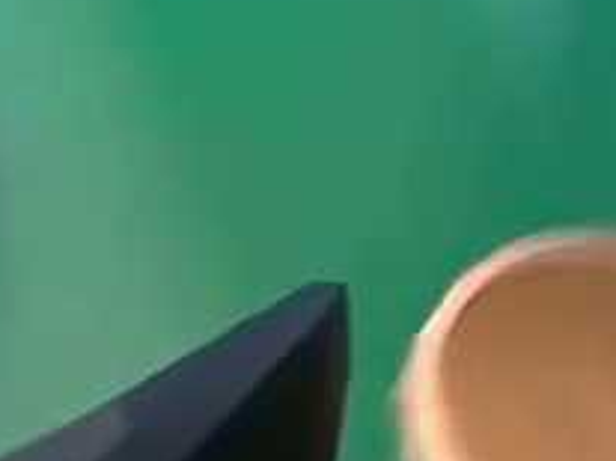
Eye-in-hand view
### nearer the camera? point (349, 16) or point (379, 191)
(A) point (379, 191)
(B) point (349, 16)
(A)

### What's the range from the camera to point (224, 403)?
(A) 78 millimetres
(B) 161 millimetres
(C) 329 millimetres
(A)

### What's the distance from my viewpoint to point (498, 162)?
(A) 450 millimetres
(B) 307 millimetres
(B)

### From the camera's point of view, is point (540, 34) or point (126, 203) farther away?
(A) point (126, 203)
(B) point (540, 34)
(B)

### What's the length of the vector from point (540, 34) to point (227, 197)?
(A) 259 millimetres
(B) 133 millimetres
(B)

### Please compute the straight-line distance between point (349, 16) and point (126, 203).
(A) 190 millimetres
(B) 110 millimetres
(B)

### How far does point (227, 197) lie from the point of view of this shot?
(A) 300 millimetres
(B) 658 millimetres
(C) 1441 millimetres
(A)

